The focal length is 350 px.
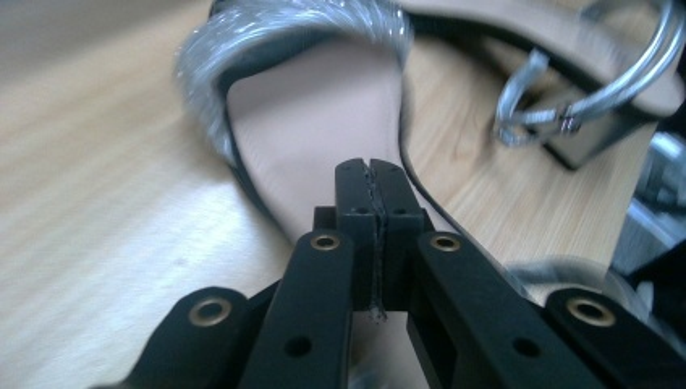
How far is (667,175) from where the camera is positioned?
1231 mm

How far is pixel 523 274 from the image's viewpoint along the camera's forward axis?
0.168m

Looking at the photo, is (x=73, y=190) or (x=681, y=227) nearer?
(x=73, y=190)

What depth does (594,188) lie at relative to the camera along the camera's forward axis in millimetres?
209

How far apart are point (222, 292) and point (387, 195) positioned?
4.8cm

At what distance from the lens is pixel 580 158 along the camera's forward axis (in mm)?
202

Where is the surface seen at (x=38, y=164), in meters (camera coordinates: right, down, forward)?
(-0.111, -0.011, 0.127)

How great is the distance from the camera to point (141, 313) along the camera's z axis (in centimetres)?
11.7

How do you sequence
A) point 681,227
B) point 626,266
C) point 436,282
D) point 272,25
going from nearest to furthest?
point 436,282
point 272,25
point 626,266
point 681,227

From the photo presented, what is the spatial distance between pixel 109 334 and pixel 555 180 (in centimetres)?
22.5

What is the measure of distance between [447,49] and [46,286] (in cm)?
23.4

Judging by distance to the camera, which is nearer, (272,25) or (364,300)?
(364,300)

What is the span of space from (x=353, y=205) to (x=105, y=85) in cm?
12.9

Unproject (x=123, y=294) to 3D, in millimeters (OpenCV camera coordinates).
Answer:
(-74, 34, 118)

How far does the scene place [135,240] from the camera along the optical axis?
0.126 metres

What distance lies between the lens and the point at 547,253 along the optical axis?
177 millimetres

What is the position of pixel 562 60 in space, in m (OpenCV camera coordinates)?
(0.113, -0.068, 0.178)

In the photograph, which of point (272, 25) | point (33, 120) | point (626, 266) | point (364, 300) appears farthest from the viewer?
point (626, 266)

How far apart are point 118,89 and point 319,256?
0.433 feet

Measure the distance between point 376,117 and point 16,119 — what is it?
0.141 meters

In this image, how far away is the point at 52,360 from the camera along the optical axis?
10.5cm

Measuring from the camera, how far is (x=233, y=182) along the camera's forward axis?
0.143 meters
